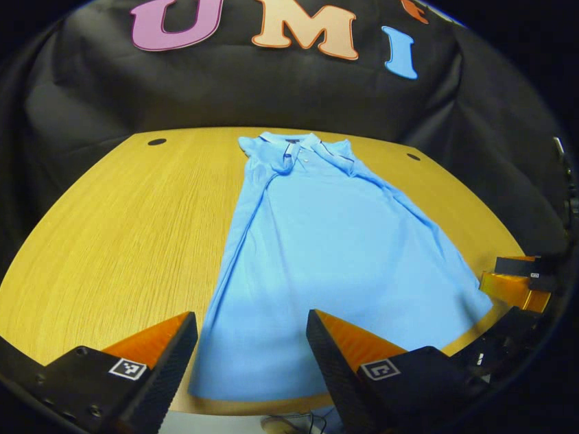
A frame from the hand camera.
**Question:** Please determine how far apart the light blue polo shirt located at (x=324, y=251) and the wooden table located at (x=125, y=238) are. Report lengths in mm. Reply in plain English.
**Answer:** It comes to 248 mm.

**Question:** How far is the surface at (x=192, y=162) away from the surface at (x=138, y=262) (mm)? Reply in plain English.
**Answer:** Estimated: 278 mm.

**Question:** the depth at the light blue polo shirt located at (x=324, y=251) (mm)? Reply in plain English.
**Answer:** Close to 253 mm.

